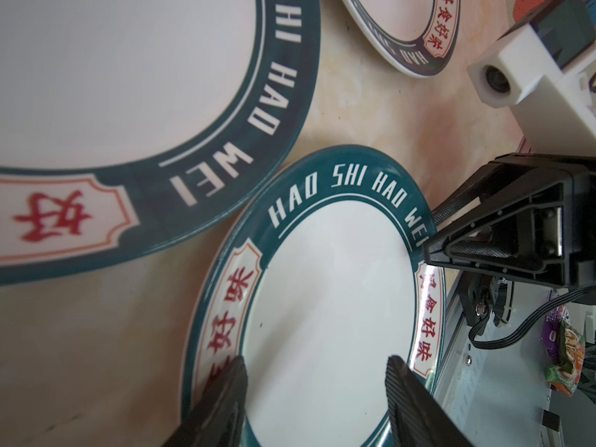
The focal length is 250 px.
> Would moving the gripper 0.04 metres in its pointing direction leave it still before the lettered plate located at 135,109? (Y/N)
N
> Tell me the sideways offset of the lettered plate located at 135,109 relative to the end effector. Answer in m.
0.055 left
> wrist cam says up or down from the gripper's centerline for the lettered plate located at 135,109?
up
